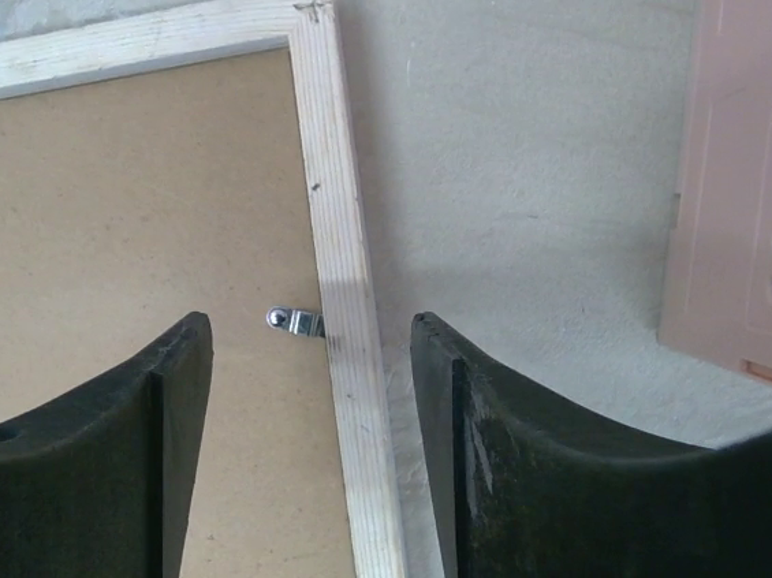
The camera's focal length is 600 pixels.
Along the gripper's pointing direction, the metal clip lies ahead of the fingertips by 0.03 m.
